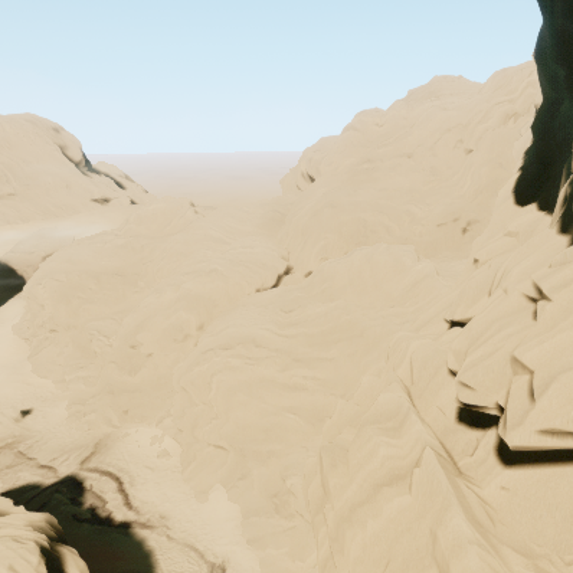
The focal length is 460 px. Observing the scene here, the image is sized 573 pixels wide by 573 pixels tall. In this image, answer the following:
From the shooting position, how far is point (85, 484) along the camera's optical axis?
112ft

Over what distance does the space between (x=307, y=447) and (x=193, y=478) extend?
9.95 metres

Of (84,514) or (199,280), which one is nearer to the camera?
(84,514)

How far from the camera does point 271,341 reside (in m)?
31.2

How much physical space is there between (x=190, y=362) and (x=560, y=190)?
26.6m

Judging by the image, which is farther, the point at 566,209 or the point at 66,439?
the point at 66,439

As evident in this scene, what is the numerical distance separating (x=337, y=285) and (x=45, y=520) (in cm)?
2087

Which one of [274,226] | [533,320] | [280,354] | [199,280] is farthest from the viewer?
[274,226]

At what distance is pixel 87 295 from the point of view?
4729 cm

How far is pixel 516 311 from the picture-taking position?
347 inches

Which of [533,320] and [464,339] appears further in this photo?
[464,339]

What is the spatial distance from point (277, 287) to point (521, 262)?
30107 mm

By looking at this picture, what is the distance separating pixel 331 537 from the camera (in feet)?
34.3

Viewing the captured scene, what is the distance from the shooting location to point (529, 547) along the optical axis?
7.41 metres

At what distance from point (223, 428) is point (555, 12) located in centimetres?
2730

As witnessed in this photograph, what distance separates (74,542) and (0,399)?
22.2m

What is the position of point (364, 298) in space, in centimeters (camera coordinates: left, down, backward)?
(-556, 78, -3142)

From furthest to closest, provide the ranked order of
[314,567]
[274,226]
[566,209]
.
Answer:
[274,226] → [314,567] → [566,209]

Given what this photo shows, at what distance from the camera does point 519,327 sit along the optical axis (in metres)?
8.21

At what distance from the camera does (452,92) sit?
157ft

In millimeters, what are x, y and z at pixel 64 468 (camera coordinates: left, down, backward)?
(15585, 12909, -35969)

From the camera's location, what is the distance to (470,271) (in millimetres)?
14690

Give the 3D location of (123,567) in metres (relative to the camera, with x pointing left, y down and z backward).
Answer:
(8.61, 15.18, -27.12)
